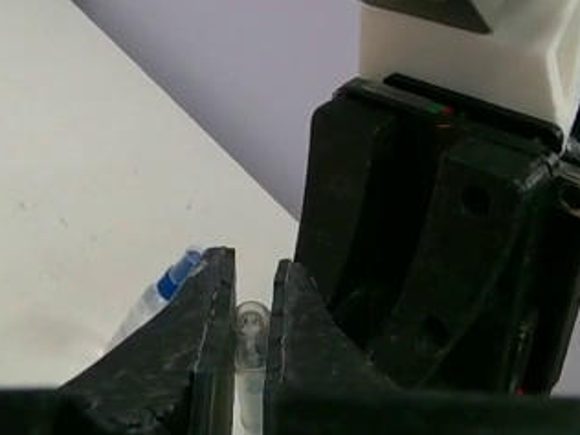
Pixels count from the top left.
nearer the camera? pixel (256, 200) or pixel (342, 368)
Looks like pixel (342, 368).
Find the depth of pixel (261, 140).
Maybe 34.5 inches.
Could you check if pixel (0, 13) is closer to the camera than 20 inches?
No
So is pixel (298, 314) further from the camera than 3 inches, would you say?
Yes
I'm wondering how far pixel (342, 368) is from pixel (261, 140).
31.4 inches or so.
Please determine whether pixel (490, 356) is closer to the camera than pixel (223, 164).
Yes
